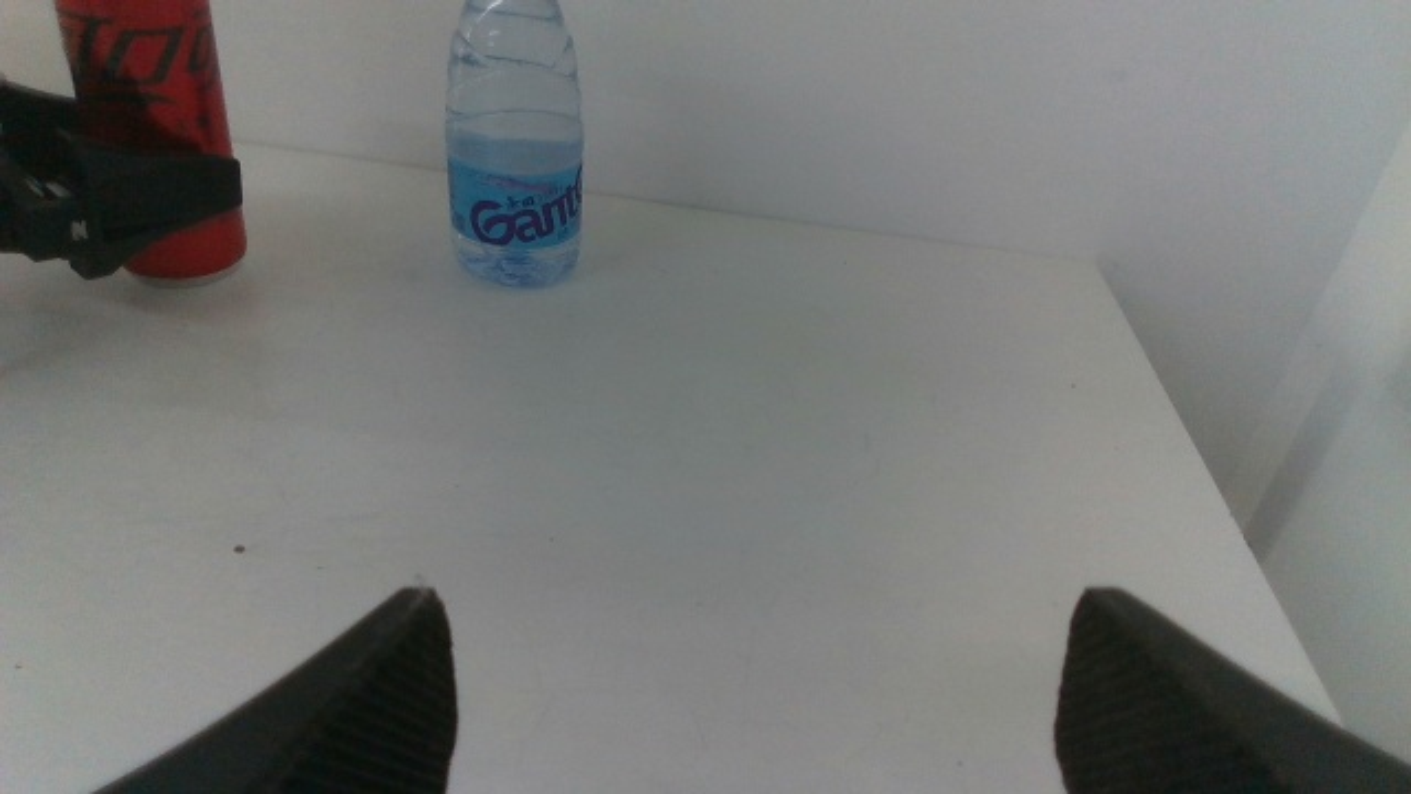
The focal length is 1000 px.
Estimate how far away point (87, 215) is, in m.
0.39
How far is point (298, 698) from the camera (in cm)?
8.8
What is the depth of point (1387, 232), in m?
0.58
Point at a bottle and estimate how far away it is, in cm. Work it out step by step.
Position in the image: (512, 73)
Edges: (448, 143), (580, 143)
Size in pixels = 580 − 448 = 132 px
Physical size ≈ 6.3 cm
Distance from the camera = focal length × physical size / size in pixels = 1000 × 6.3 / 132 = 47.7 cm
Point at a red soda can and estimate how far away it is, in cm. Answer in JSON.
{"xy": [139, 43], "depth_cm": 40.4}
